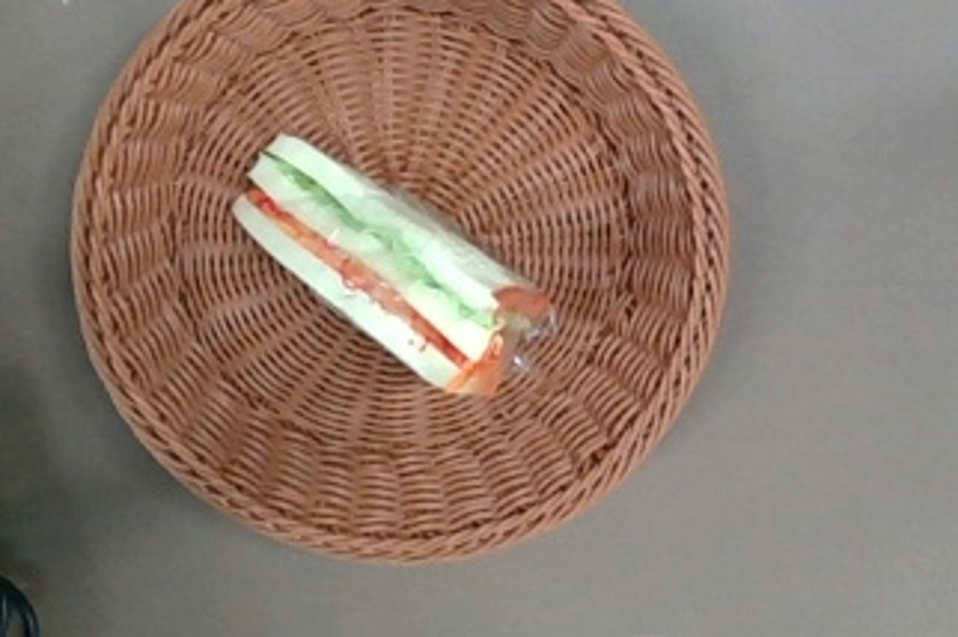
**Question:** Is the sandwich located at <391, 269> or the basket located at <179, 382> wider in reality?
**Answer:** basket

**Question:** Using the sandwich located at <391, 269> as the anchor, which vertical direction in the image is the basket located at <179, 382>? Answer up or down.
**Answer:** down

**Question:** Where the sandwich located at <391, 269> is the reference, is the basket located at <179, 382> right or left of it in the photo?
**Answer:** left

